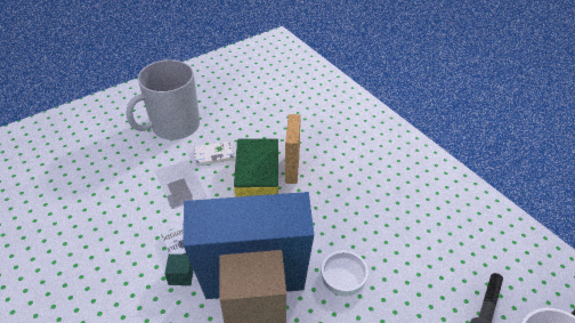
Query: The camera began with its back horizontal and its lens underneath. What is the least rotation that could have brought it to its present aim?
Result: 44°
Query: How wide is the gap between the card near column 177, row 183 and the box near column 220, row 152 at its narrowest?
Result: 6 millimetres
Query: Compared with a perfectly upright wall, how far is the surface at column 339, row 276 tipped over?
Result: 90°
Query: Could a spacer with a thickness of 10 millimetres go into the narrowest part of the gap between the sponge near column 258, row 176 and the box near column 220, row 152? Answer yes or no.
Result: no
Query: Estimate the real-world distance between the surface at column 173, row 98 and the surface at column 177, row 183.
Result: 130 millimetres
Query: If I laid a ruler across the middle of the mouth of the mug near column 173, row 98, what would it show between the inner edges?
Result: 81 millimetres
